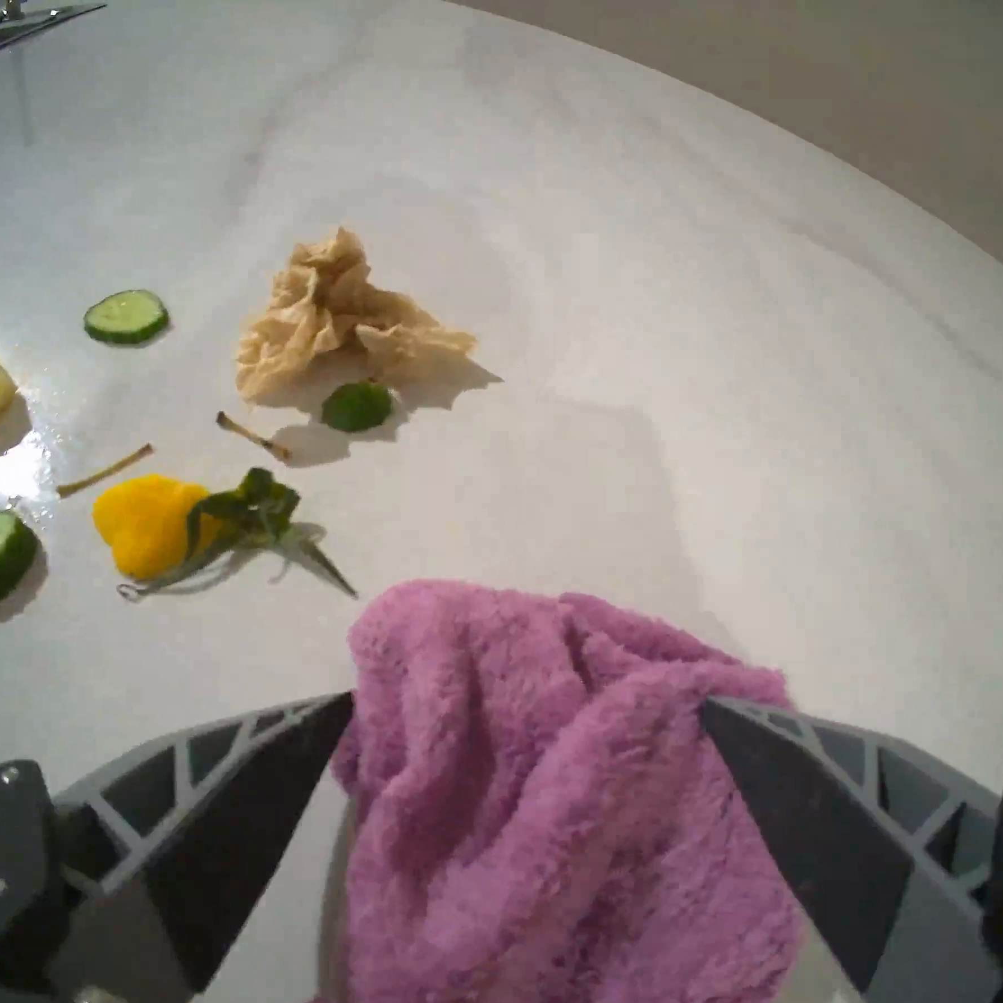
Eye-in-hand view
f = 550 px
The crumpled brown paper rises 32 millimeters from the work surface.
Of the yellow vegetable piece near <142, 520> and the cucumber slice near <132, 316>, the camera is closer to the yellow vegetable piece.
